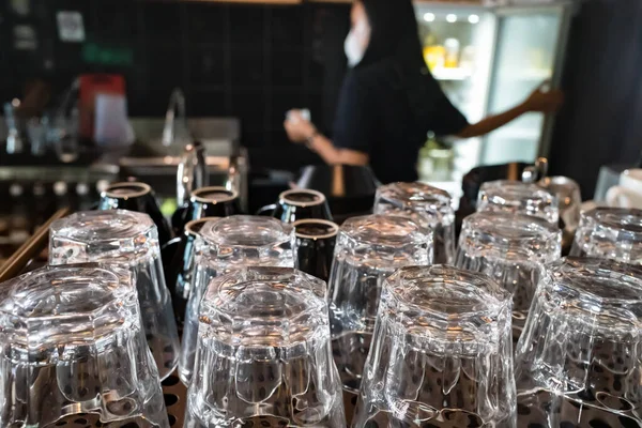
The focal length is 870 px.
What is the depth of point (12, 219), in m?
2.477
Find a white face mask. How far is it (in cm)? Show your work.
Pixel: (356, 43)
Endpoints: (350, 65), (362, 21)
Apparent size = √((362 - 350)² + (65 - 21)²) = 46 px
True size ≈ 12.0 cm
Depth = focal length × true size / apparent size = 870 × 12.0 / 46 = 227.0 cm
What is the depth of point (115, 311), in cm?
92.1
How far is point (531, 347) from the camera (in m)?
1.003
